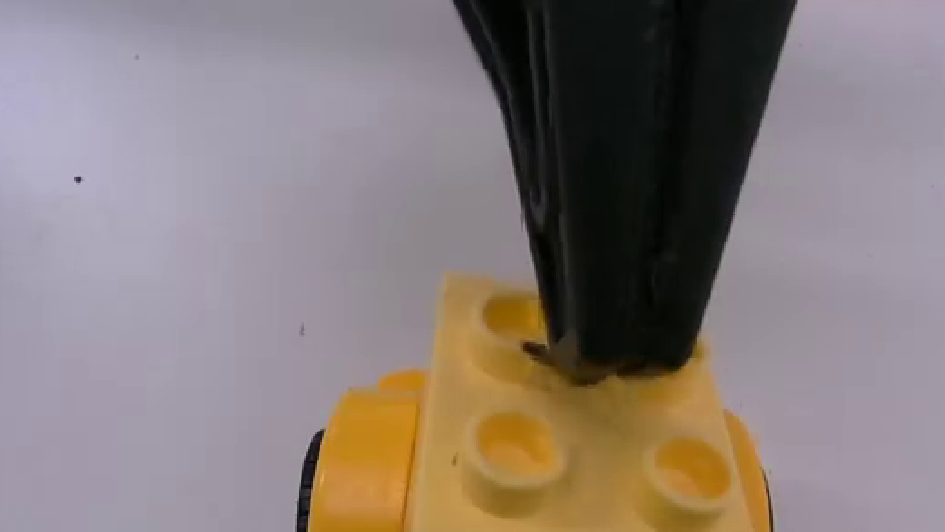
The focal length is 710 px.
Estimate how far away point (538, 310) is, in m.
0.084
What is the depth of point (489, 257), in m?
0.155
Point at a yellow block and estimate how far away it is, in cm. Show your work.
Position in the image: (572, 511)
Endpoints: (416, 449), (742, 488)
Span in the image = √((742 - 416)² + (488 - 449)²) = 328 px
Real span ≈ 3.2 cm
Distance from the camera = focal length × real span / span in the image = 710 × 3.2 / 328 = 6.9 cm
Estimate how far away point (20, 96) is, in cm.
17.5
